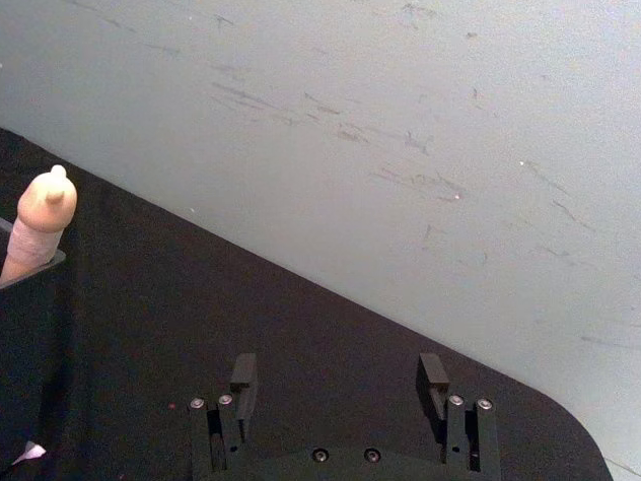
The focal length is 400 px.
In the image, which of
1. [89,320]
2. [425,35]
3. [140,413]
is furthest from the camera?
[425,35]

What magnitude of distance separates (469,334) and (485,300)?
4.4 cm

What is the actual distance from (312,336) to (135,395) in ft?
0.53

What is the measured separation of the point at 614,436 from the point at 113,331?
514 mm

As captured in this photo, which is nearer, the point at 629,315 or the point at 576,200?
the point at 576,200

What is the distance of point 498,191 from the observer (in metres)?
0.37

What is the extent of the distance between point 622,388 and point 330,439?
32.3 centimetres

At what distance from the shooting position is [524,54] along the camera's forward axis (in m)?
0.33

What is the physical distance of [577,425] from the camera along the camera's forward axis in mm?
396

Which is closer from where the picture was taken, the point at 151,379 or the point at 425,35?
the point at 151,379

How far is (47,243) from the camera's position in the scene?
14.6 cm

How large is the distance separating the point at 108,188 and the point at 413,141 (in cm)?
35.0

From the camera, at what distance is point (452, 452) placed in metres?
0.12

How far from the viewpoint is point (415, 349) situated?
1.340 feet

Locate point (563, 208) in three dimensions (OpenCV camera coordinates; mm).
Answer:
(221, -29, 361)

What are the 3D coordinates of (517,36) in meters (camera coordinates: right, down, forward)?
(0.161, -0.167, 0.324)

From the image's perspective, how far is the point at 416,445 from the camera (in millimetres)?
318

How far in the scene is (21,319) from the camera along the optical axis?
15.3cm

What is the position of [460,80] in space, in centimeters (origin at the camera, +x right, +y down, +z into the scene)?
(12.3, -14.0, 34.7)

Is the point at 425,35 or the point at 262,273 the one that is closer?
the point at 425,35

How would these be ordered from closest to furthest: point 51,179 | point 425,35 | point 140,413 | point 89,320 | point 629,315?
point 51,179, point 140,413, point 89,320, point 425,35, point 629,315

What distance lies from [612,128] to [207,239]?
397 millimetres

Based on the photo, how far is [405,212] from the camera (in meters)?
0.40
